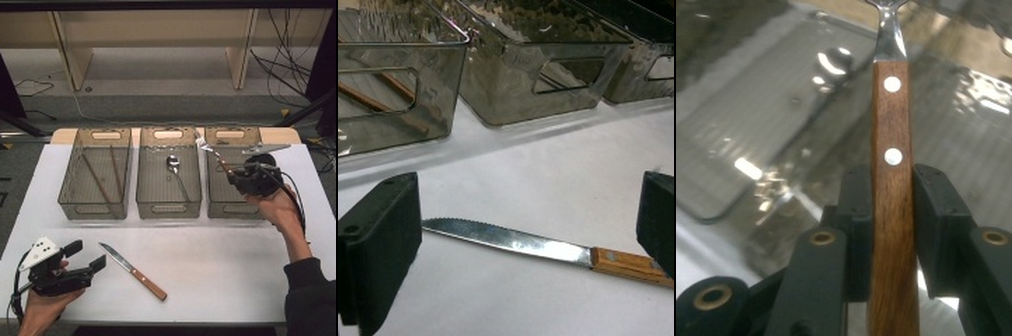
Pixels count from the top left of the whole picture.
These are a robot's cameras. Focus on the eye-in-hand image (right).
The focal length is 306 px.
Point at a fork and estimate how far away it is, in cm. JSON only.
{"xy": [892, 196], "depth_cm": 8.5}
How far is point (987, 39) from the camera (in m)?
0.270
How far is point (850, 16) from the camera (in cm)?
33.7
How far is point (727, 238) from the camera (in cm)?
21.6
